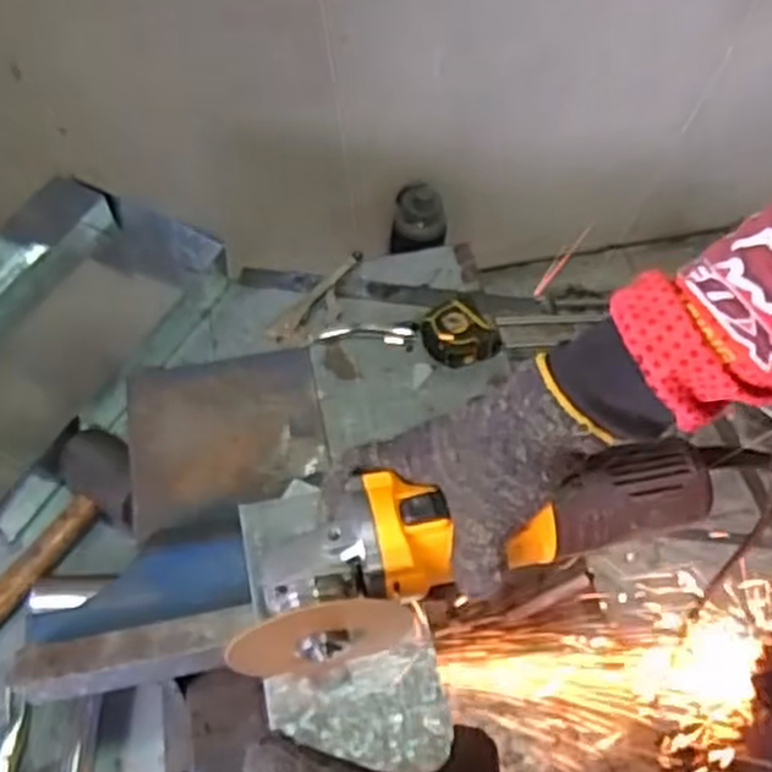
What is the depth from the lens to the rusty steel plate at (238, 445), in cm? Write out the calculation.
Edge pixels: (130, 456), (324, 430)
Real span parallel to the image plane ≈ 15.5 cm
Span in the image = √((324 - 130)² + (456 - 430)²) = 196 px
Focal length ≈ 870 px
Depth = focal length · real span / span in the image = 870 · 15.5 / 196 = 68.8 cm
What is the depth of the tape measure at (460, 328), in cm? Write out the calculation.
Edge pixels: (428, 355), (492, 321)
Real span parallel to the image plane ≈ 8.0 cm
Span in the image = √((492 - 428)² + (355 - 321)²) = 72 px
Depth = focal length · real span / span in the image = 870 · 8.0 / 72 = 96.7 cm
